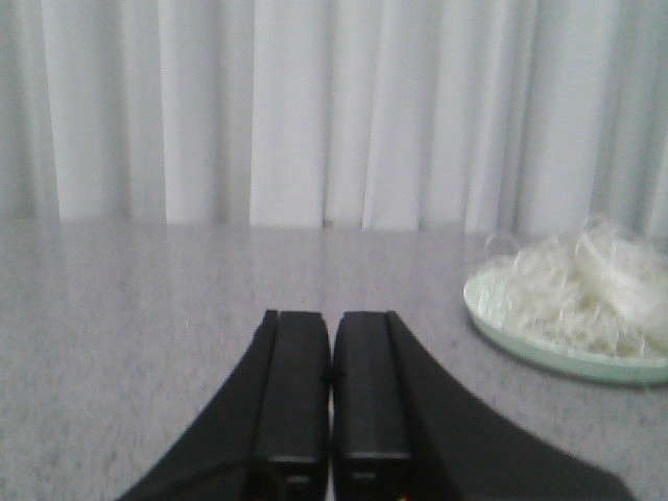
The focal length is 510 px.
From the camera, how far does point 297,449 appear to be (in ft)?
0.239

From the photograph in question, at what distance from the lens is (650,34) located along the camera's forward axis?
26.95 inches

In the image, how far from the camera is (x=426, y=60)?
0.683 meters

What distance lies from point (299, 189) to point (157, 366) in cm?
40.8

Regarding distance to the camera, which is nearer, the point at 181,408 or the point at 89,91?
the point at 181,408

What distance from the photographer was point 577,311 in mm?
356

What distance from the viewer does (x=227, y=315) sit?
0.433m

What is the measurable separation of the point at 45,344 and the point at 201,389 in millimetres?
140

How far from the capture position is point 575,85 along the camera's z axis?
26.78 inches

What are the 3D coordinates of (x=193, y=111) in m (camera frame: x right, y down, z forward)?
(-0.190, -0.157, 0.693)

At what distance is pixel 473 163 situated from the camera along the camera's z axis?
712mm

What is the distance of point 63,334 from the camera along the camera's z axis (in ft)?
1.291

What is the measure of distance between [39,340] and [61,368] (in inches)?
2.17

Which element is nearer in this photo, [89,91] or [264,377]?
[264,377]

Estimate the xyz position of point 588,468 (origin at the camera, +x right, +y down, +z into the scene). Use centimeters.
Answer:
(3.1, 3.0, 6.4)

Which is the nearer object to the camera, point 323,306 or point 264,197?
point 323,306

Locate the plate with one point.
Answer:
[491, 319]

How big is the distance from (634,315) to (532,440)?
1.059 feet
